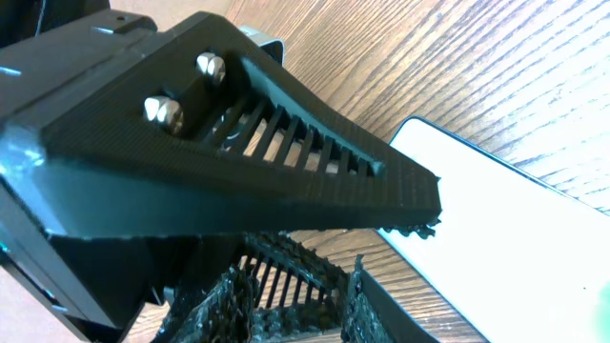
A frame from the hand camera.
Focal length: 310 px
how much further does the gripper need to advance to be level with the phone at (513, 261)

5.1 cm ahead.

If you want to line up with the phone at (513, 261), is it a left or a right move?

My answer: right.

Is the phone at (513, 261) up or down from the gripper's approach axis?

It's down in the gripper's frame.

